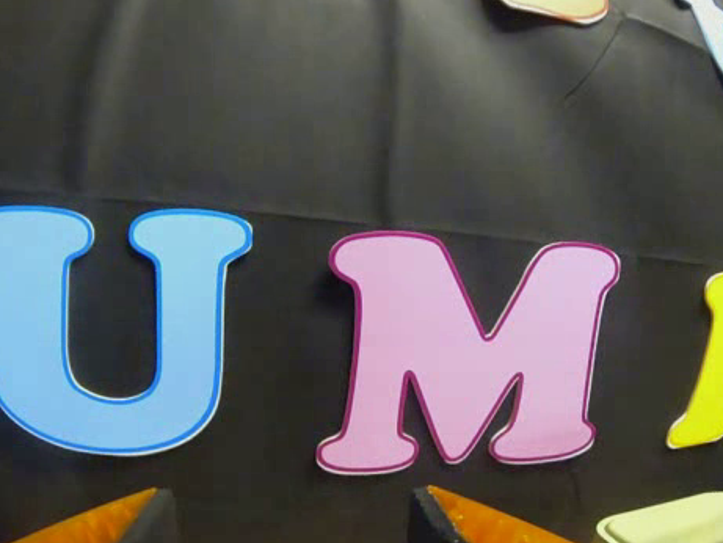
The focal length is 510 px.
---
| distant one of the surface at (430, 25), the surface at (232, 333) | surface at (430, 25) |
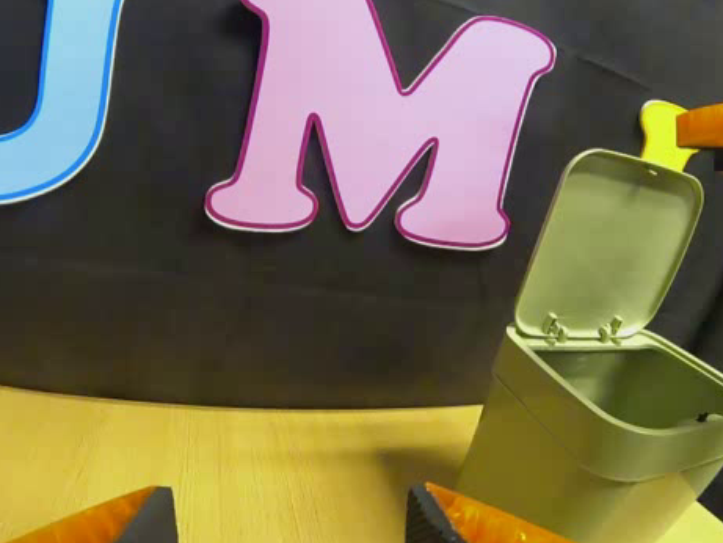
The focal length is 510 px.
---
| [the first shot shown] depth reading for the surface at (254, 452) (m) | 0.519 |
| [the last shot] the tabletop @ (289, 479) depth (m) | 0.559 |
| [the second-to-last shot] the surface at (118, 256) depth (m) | 0.466 |
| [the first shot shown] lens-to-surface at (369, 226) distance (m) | 0.536 |
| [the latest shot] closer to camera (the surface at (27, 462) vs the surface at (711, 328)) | surface at (27, 462) |
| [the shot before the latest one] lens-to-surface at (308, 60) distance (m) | 0.553 |
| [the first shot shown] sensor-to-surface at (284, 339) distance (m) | 0.518 |
